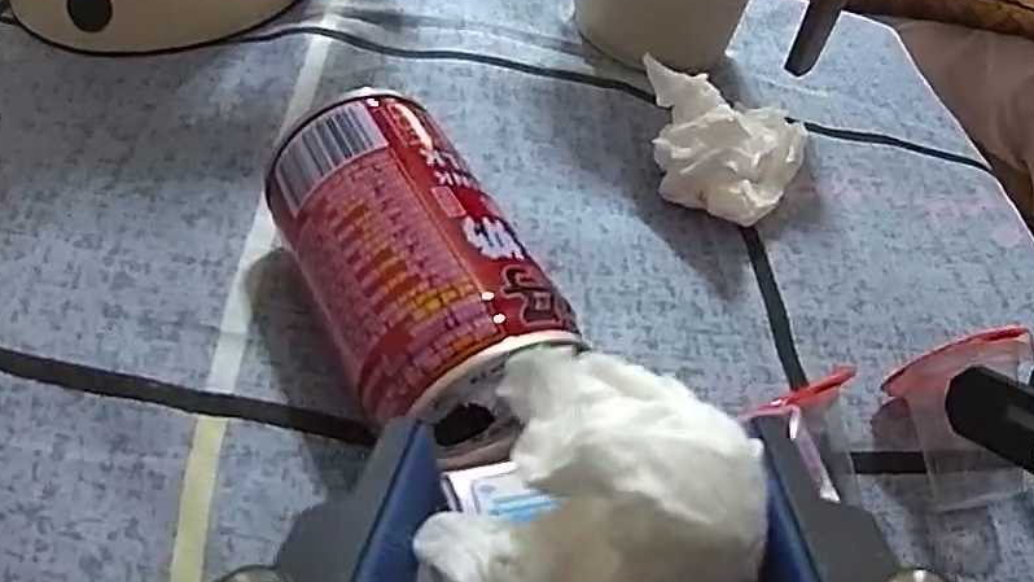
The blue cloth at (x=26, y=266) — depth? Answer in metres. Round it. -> 0.18 metres
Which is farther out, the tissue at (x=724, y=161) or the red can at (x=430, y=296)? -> the tissue
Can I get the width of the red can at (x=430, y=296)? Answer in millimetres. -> 47 millimetres
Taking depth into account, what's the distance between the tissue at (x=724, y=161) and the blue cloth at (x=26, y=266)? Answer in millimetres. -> 212 millimetres
